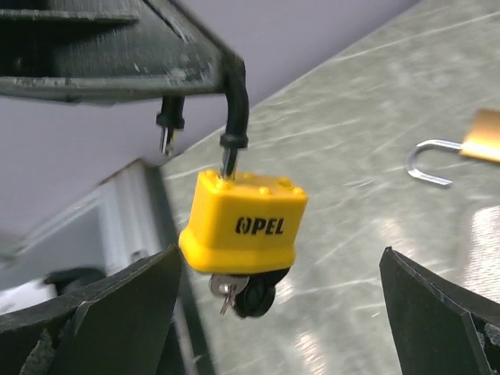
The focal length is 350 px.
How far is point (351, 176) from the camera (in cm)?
47.1
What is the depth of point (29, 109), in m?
0.485
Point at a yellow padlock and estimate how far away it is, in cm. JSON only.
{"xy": [241, 232], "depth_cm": 13.3}
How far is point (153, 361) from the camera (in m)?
0.120
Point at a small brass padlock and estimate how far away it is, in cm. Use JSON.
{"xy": [492, 139], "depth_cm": 40.9}
